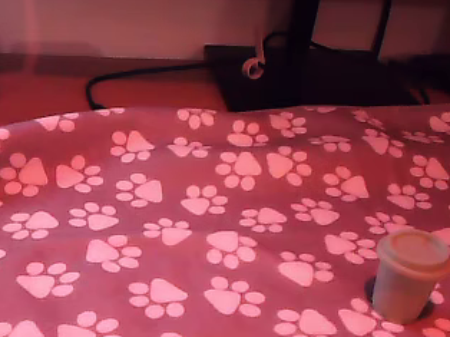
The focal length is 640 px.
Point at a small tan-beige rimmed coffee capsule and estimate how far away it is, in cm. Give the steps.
Pixel: (413, 255)
Endpoints: (376, 310), (430, 234)
Span in the image = sqrt((430 - 376)^2 + (310 - 234)^2) = 93 px
Actual span: about 4.5 cm
Distance = focal length * actual span / span in the image = 640 * 4.5 / 93 = 31.0 cm
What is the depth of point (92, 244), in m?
0.35
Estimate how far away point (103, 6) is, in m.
0.65
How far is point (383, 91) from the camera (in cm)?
57.6
